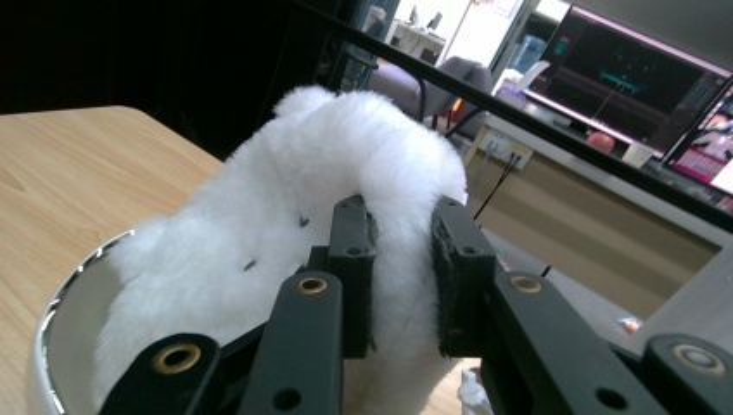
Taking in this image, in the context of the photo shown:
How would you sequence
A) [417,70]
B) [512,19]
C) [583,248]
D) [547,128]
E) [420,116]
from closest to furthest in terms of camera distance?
[547,128] → [417,70] → [583,248] → [420,116] → [512,19]

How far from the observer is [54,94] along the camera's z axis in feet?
3.37

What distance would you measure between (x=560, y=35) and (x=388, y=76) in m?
1.64

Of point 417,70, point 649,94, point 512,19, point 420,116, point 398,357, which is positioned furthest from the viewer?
point 512,19

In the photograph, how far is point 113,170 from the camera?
0.38 metres

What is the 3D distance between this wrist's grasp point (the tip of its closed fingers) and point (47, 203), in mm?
343

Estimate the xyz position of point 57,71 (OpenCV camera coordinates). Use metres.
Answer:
(-0.828, -0.364, 1.003)

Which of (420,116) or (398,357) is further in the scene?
(420,116)

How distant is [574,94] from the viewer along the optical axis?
1521 mm

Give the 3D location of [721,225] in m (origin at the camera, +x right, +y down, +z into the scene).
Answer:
(0.799, 0.042, 0.838)

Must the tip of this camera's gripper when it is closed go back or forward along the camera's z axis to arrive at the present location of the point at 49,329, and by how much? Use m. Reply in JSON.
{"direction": "forward", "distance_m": 0.031}

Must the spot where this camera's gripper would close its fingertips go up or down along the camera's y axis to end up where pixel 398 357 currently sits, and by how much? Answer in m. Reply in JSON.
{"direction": "down", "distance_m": 0.026}

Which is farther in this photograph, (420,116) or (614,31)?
(420,116)

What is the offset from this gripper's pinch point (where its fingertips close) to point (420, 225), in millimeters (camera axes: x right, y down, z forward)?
(4, -2, -27)

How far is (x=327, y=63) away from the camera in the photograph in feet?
4.51

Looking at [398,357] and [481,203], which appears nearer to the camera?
[398,357]

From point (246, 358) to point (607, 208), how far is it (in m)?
1.46

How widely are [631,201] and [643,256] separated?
0.658 ft

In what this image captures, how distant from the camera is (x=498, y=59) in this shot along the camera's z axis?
3.78m

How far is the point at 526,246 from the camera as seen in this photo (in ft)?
4.61

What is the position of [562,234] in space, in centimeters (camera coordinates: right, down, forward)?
(70.7, 9.7, 134.2)

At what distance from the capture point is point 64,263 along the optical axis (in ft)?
0.90

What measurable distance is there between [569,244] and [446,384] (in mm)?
1222

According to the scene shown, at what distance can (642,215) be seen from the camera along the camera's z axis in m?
1.23

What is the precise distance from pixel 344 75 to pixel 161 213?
1217 mm

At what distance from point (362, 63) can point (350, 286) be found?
4.808 ft

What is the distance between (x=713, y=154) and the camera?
4.502ft
